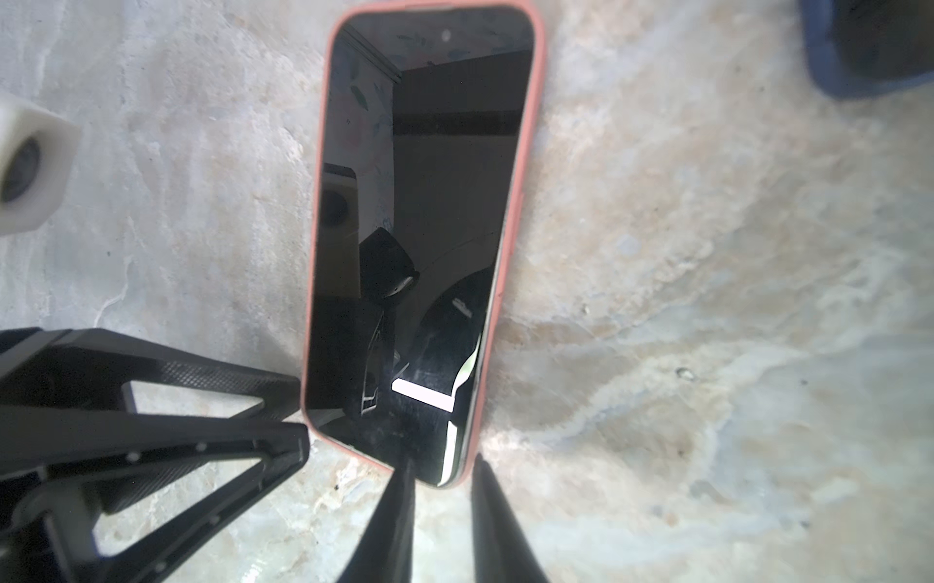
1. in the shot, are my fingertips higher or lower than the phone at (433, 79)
lower
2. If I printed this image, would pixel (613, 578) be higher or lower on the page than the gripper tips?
lower
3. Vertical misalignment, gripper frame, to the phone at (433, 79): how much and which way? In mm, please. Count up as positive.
+98
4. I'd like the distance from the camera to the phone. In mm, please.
108
